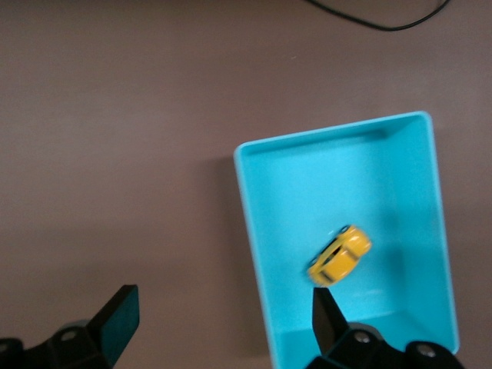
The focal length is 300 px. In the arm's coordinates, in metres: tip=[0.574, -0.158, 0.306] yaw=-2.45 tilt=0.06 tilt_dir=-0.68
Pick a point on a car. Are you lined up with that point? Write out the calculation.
Car: at (337, 260)
Spot straight below the gripper: (241, 211)
Error right in the image ≈ 0.138 m
Error up in the image ≈ -0.067 m
Image right, in the arm's axes = (cos(yaw), sin(yaw)) = (cos(-2.45), sin(-2.45)) = (-0.770, -0.638)
Image up, in the arm's axes = (-sin(yaw), cos(yaw)) = (0.638, -0.770)
Move = error right × image right + error up × image up = 0.138 × (-0.770, -0.638) + (-0.067) × (0.638, -0.770) = (-0.149, -0.036) m
Goal = tip + move = (0.574, -0.158) + (-0.149, -0.036) = (0.425, -0.194) m
Length of the move = √((-0.149)² + (-0.036)²) = 0.153 m
Lined up (within 0.02 m)? 0.153 ≥ 0.02, so no
